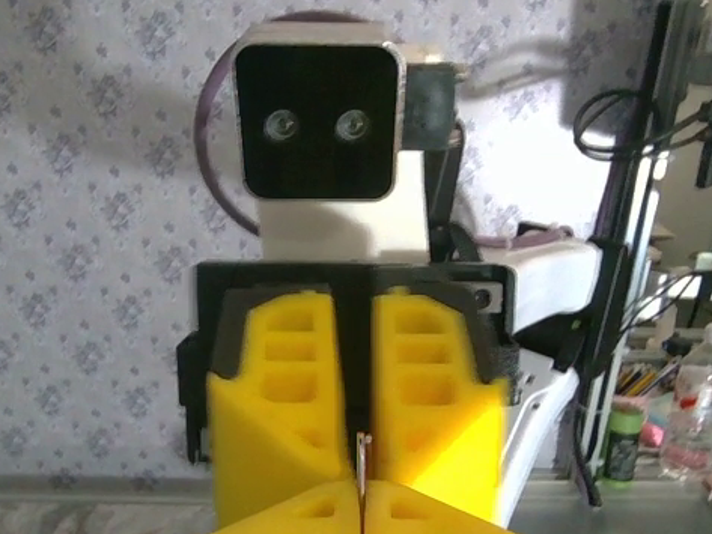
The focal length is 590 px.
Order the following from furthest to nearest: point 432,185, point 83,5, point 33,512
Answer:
point 33,512, point 83,5, point 432,185

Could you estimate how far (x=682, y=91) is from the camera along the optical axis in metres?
0.641

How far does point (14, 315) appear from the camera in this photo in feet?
2.407

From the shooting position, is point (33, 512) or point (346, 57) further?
point (33, 512)

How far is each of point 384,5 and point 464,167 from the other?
0.197 m

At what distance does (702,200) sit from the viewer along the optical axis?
3294mm

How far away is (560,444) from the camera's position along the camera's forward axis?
0.818 metres

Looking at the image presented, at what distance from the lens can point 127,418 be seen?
786mm

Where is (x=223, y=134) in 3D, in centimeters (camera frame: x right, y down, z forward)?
(-14.9, -14.9, 67.1)

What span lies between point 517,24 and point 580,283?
0.331 m

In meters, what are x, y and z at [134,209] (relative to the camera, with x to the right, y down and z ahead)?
(-0.262, -0.067, 0.699)

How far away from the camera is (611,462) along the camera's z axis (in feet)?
2.570

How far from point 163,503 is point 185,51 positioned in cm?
54.2

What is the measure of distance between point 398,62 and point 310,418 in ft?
0.293

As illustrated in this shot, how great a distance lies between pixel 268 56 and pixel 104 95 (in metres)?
0.590

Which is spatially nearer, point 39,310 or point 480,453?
point 480,453

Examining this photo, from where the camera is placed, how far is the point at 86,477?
2.665 ft

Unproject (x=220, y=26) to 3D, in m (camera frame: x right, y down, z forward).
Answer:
(-0.145, -0.257, 0.640)

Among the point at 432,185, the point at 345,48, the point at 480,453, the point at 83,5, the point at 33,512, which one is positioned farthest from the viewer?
the point at 33,512

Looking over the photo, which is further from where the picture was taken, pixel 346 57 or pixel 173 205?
pixel 173 205

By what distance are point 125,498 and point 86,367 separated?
6.93 inches

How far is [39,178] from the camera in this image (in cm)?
68.2

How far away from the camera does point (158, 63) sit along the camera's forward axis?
64.9cm
